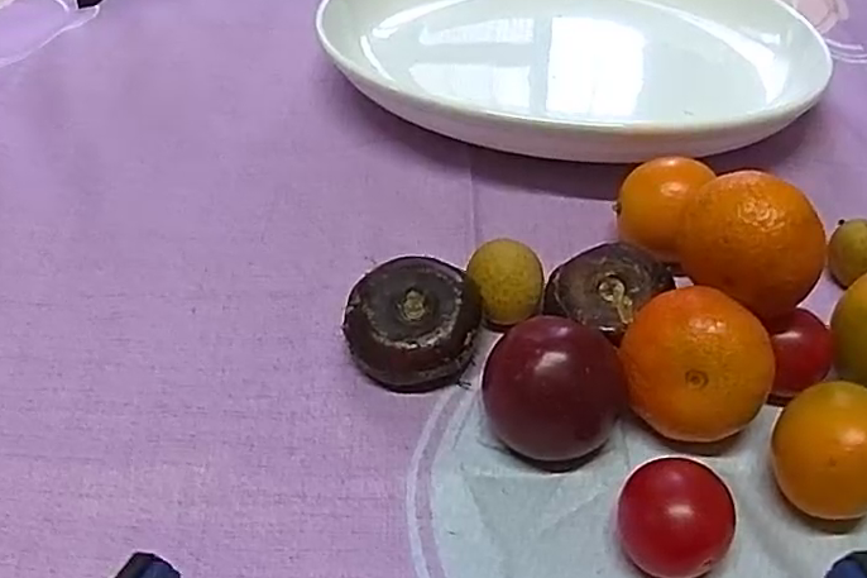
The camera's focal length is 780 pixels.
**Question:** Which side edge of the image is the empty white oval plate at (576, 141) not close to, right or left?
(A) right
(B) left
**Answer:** B

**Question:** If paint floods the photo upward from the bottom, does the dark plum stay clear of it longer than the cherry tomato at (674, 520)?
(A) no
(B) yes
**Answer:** B

